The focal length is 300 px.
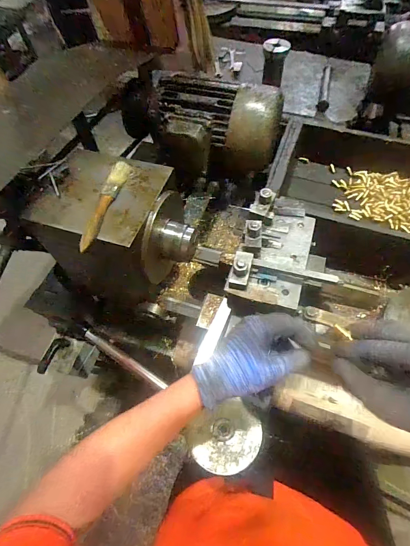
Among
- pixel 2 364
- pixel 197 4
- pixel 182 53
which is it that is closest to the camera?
pixel 197 4

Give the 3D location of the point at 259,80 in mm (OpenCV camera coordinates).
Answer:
(164, -574, 909)

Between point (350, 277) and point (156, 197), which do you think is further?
point (350, 277)

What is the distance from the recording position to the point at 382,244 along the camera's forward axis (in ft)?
2.161

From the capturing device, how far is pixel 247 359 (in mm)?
297

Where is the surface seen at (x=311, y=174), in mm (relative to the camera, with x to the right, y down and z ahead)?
(287, -264, 818)

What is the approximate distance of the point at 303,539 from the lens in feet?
1.083

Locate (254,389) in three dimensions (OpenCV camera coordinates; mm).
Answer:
(47, 113, 293)

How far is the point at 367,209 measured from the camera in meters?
0.735

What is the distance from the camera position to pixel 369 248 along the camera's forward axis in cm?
67.0

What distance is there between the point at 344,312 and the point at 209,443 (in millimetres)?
322

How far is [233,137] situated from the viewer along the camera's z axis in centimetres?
63.5

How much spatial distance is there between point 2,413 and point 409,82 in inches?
69.51

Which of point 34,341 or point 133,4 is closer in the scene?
point 133,4

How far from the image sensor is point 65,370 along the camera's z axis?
697 mm

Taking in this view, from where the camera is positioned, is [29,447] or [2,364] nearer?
[29,447]

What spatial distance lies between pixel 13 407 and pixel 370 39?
189.7 centimetres

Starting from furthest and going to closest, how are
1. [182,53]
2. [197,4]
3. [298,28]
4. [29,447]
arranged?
[29,447] → [298,28] → [182,53] → [197,4]

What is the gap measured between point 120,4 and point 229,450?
3.121 feet

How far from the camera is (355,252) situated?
684 millimetres

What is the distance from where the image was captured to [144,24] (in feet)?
2.395

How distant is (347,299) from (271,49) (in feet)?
2.205

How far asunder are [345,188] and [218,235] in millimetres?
344
